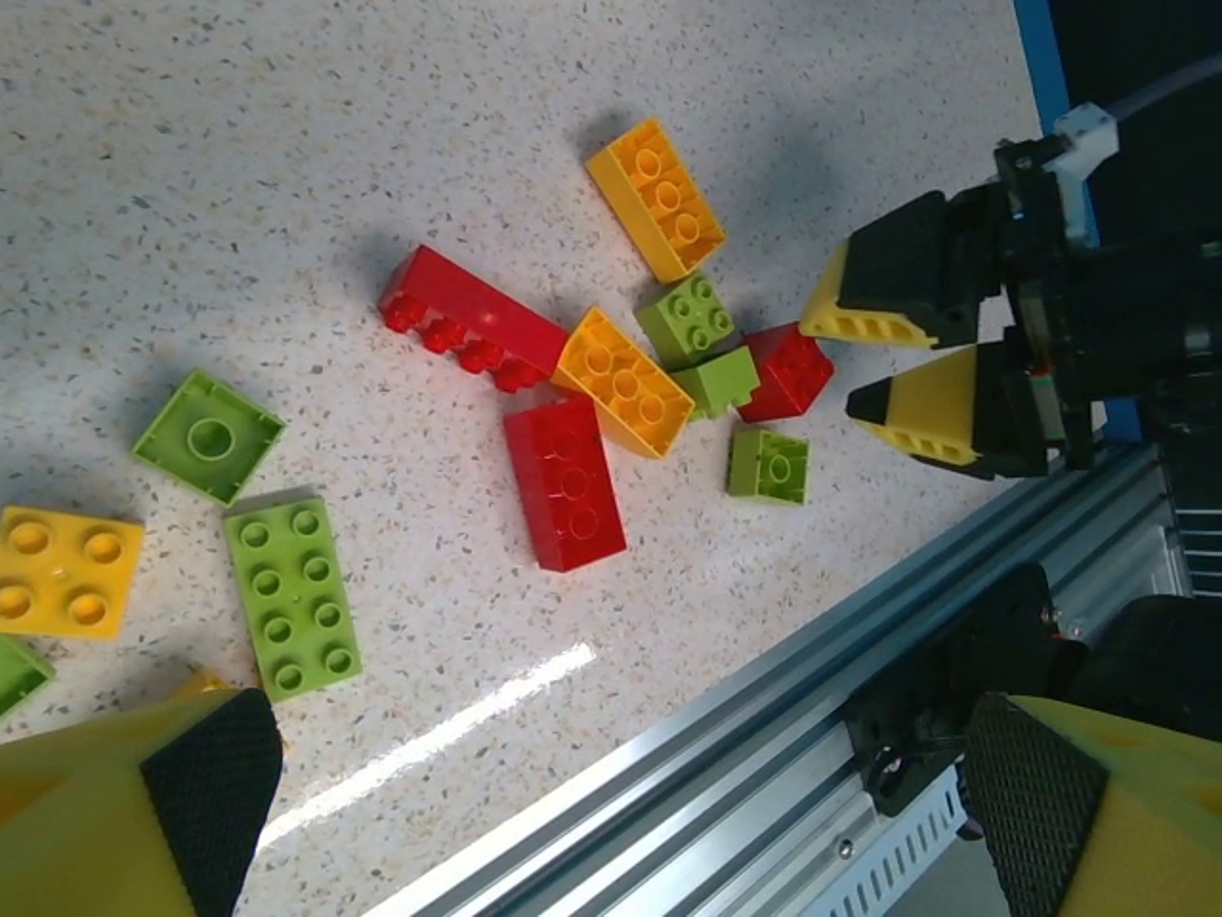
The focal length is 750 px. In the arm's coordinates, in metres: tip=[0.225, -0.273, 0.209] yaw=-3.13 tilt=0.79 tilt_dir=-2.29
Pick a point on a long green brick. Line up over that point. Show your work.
Long green brick: at (293, 593)
Where the gripper would land: (311, 599)
Gap right in the picture: about -0.006 m
Gap up in the picture: about 0.002 m
Picture right, in the arm's axes = (cos(yaw), sin(yaw)) = (cos(-3.13), sin(-3.13)) = (-1.000, -0.012)
Picture up, in the arm's axes = (-sin(yaw), cos(yaw)) = (0.012, -1.000)
Move = gap right * picture right + gap up * picture up = -0.006 * (-1.000, -0.012) + 0.002 * (0.012, -1.000) = (0.006, -0.002) m
New position = tip + move = (0.225, -0.273) + (0.006, -0.002) = (0.231, -0.275) m
Length of the move = sqrt(0.006^2 + (-0.002)^2) = 0.006 m
Lined up already (within 0.02 m)? 0.006 < 0.02, so yes
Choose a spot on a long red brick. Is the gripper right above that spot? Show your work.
Long red brick: at (470, 318)
Where the gripper would land: (311, 599)
Gap right in the picture: about 0.045 m
Gap up in the picture: about 0.097 m
Picture right, in the arm's axes = (cos(yaw), sin(yaw)) = (cos(-3.13), sin(-3.13)) = (-1.000, -0.012)
Picture up, in the arm's axes = (-sin(yaw), cos(yaw)) = (0.012, -1.000)
Move = gap right * picture right + gap up * picture up = 0.045 * (-1.000, -0.012) + 0.097 * (0.012, -1.000) = (-0.044, -0.098) m
New position = tip + move = (0.225, -0.273) + (-0.044, -0.098) = (0.181, -0.371) m
Length of the move = sqrt((-0.044)^2 + (-0.098)^2) = 0.107 m
Lined up (within 0.02 m)? 0.107 >= 0.02, so no
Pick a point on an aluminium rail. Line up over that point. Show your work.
Aluminium rail: at (804, 690)
Where the gripper would land: (311, 599)
Gap right in the picture: about 0.246 m
Gap up in the picture: about -0.060 m
Picture right, in the arm's axes = (cos(yaw), sin(yaw)) = (cos(-3.13), sin(-3.13)) = (-1.000, -0.012)
Picture up, in the arm's axes = (-sin(yaw), cos(yaw)) = (0.012, -1.000)
Move = gap right * picture right + gap up * picture up = 0.246 * (-1.000, -0.012) + (-0.060) * (0.012, -1.000) = (-0.247, 0.057) m
New position = tip + move = (0.225, -0.273) + (-0.247, 0.057) = (-0.022, -0.216) m
Length of the move = sqrt((-0.247)^2 + 0.057^2) = 0.253 m
Lined up already (within 0.02 m)? 0.253 >= 0.02, so no
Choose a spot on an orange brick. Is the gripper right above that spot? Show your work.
Orange brick: at (653, 199)
Where the gripper would land: (311, 599)
Gap right in the picture: about 0.131 m
Gap up in the picture: about 0.165 m
Picture right, in the arm's axes = (cos(yaw), sin(yaw)) = (cos(-3.13), sin(-3.13)) = (-1.000, -0.012)
Picture up, in the arm's axes = (-sin(yaw), cos(yaw)) = (0.012, -1.000)
Move = gap right * picture right + gap up * picture up = 0.131 * (-1.000, -0.012) + 0.165 * (0.012, -1.000) = (-0.129, -0.167) m
New position = tip + move = (0.225, -0.273) + (-0.129, -0.167) = (0.096, -0.440) m
Length of the move = sqrt((-0.129)^2 + (-0.167)^2) = 0.211 m
Lined up (within 0.02 m)? 0.211 >= 0.02, so no
